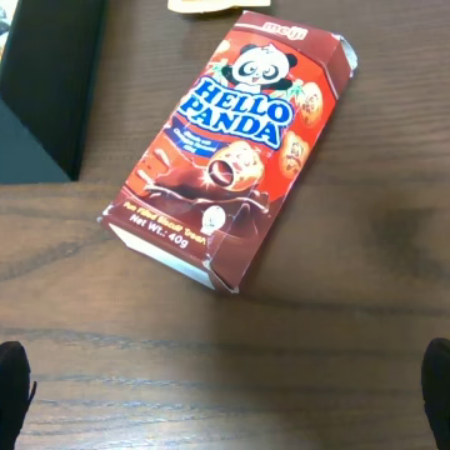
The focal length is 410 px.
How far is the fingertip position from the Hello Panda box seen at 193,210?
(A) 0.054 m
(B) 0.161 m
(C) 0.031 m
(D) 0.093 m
(D)
